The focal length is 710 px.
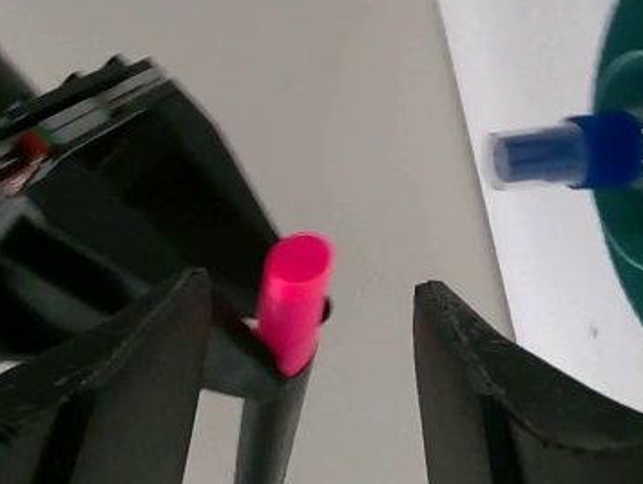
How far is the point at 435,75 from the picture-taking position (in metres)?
0.712

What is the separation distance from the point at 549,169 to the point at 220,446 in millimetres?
443

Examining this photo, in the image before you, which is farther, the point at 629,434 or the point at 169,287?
the point at 169,287

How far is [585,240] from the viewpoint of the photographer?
0.475 meters

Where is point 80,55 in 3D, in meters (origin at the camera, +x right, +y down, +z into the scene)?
(-0.230, -0.179, 0.677)

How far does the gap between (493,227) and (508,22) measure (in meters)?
0.183

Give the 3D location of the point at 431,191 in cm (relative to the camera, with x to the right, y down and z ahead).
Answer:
(10.5, -4.8, 67.0)

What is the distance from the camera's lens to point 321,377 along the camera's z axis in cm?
60.2

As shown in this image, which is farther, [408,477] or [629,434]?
[408,477]

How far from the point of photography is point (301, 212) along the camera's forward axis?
64.8cm

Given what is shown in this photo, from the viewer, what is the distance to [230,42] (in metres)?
0.699

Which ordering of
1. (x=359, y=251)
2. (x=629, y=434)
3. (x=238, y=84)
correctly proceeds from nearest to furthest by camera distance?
(x=629, y=434), (x=359, y=251), (x=238, y=84)

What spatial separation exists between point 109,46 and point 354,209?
0.934ft

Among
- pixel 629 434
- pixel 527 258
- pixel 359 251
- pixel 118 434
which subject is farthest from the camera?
pixel 359 251

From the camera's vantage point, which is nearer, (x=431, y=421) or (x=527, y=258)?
(x=431, y=421)

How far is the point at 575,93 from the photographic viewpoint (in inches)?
18.36

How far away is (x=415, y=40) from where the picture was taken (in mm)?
724

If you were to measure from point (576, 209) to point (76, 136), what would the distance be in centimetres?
38.8

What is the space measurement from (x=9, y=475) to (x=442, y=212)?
617mm

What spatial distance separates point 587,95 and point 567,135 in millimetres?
279

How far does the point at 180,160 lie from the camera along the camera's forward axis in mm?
200

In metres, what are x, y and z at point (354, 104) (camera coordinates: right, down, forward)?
(0.032, -0.135, 0.691)

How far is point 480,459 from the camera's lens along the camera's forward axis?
8.2cm
